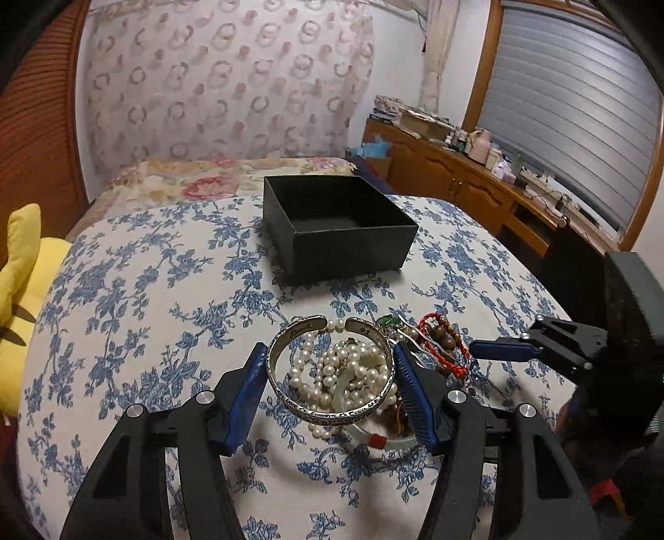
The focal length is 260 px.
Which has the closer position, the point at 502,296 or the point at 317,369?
the point at 317,369

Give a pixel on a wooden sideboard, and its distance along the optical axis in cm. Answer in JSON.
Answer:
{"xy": [465, 183], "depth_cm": 129.7}

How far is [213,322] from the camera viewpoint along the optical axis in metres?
0.184

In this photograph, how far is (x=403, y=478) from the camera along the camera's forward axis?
12.0 centimetres

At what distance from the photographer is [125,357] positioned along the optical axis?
140 millimetres

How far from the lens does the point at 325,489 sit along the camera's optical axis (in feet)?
0.366

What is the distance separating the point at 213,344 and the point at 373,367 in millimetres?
115

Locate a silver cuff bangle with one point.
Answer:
(291, 405)

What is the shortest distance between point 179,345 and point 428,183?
1.749 metres

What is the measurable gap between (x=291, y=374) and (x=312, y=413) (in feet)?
0.231

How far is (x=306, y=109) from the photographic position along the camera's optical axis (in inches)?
67.22

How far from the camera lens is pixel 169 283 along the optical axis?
20.2 centimetres

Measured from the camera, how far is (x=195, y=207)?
301 mm

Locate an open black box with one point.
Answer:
[338,227]

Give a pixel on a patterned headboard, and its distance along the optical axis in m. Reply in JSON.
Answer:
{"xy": [224, 83], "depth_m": 1.316}

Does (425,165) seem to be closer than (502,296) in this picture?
No

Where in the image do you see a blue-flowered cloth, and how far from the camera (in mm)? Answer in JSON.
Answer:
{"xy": [125, 291], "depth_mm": 182}

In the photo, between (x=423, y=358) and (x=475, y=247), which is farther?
(x=475, y=247)

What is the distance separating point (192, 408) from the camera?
0.067 m

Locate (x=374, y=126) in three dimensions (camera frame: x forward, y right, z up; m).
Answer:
(1.903, 0.376, 1.358)

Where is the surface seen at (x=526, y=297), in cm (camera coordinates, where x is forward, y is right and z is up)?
(29.0, 28.1, -2.1)

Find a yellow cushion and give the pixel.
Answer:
[21,283]

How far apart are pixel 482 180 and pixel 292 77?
1.554m
